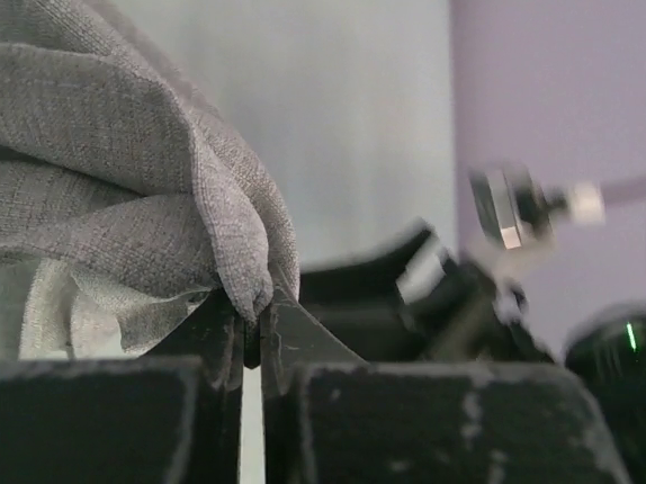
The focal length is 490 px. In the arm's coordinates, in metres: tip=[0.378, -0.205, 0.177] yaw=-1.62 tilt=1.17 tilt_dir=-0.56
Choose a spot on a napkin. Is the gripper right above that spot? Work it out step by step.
Napkin: at (64, 169)
Going straight down, the gripper lands at: (24, 260)
Error right in the image: about -0.040 m (measured parallel to the ground, though from here the point appears right of the landing spot)
Error up in the image: about 0.032 m
Image right, in the arm's axes = (cos(yaw), sin(yaw)) = (cos(-1.62), sin(-1.62)) = (-0.049, -0.999)
Image up, in the arm's axes = (-sin(yaw), cos(yaw)) = (0.999, -0.049)
Move = error right * image right + error up * image up = -0.040 * (-0.049, -0.999) + 0.032 * (0.999, -0.049) = (0.034, 0.038) m
New position = tip + move = (0.378, -0.205) + (0.034, 0.038) = (0.412, -0.167) m
Length of the move = sqrt(0.034^2 + 0.038^2) = 0.051 m
Lined up (within 0.02 m)? 0.051 >= 0.02, so no
